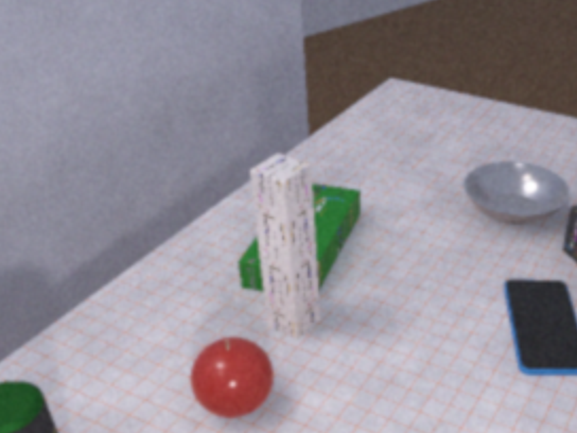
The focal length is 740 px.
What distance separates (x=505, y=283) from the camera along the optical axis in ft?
2.664

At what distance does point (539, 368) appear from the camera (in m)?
0.694

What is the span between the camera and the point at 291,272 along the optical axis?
28.53 inches

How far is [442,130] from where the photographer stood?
3.821ft

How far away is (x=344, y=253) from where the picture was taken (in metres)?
0.897
